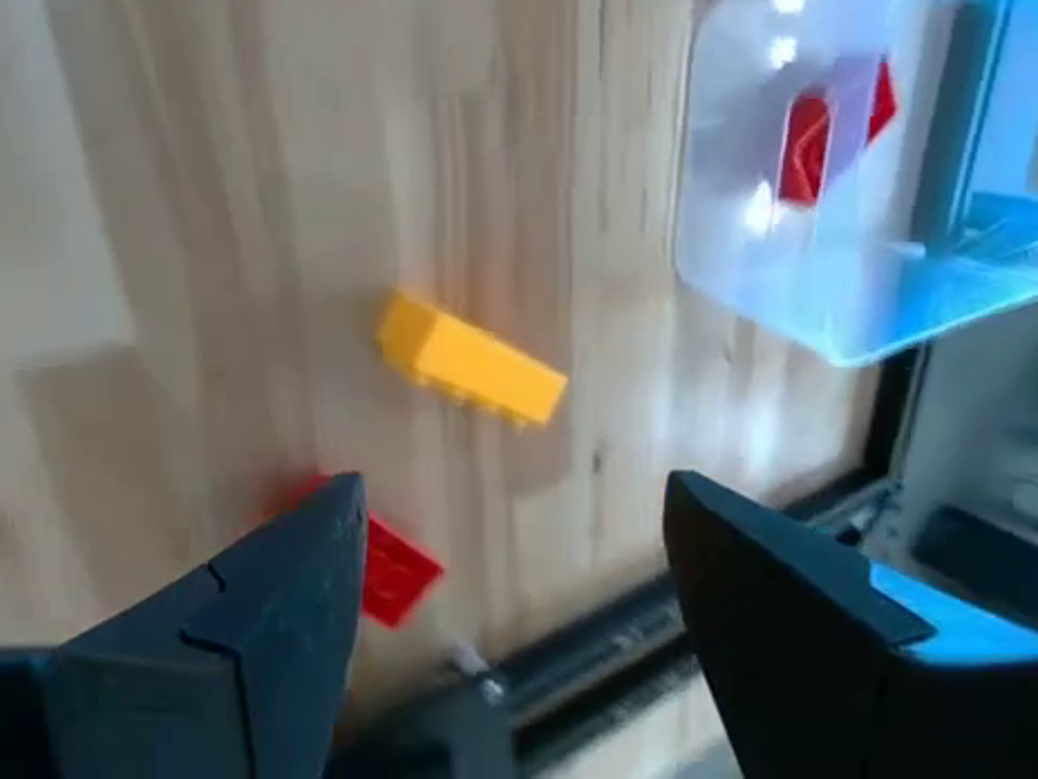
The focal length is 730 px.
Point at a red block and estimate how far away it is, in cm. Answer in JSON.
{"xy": [806, 142], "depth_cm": 33.0}
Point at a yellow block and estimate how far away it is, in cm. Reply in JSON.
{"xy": [453, 357], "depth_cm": 24.6}
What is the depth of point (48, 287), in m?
0.196
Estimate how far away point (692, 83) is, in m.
0.291
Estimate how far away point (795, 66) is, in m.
0.318
